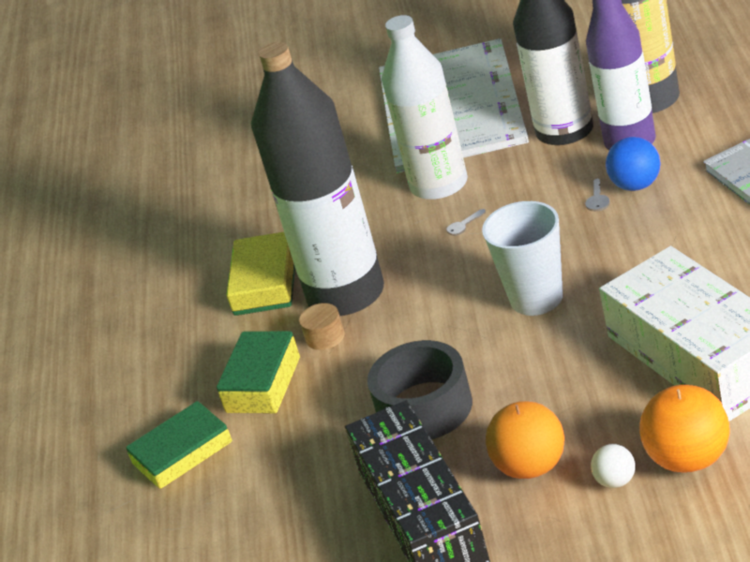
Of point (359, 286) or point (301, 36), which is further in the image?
point (301, 36)

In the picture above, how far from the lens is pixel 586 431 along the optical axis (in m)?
1.767

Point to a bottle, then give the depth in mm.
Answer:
(421,114), 2054 mm

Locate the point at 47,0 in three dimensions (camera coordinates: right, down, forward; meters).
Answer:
(-0.485, -0.416, 2.744)

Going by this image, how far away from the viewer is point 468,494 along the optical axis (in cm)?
173.6

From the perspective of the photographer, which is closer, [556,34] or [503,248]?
[503,248]

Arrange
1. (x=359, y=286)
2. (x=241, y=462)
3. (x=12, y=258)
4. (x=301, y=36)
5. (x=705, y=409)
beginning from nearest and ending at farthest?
(x=705, y=409), (x=241, y=462), (x=359, y=286), (x=12, y=258), (x=301, y=36)

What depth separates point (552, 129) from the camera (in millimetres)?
2141

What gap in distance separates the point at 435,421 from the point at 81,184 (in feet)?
2.377

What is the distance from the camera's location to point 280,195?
1.909 m

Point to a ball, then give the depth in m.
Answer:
(633, 163), 2.010 m

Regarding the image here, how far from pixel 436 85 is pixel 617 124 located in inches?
8.37

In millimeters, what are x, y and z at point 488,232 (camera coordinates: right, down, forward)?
(117, -50, 1900)

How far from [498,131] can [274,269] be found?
1.116ft

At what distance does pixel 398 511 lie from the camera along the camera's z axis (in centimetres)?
164.5

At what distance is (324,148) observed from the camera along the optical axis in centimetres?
187.2

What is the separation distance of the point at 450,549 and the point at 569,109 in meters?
0.673

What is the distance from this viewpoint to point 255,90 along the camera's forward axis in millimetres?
2405

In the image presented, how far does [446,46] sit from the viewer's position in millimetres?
2385
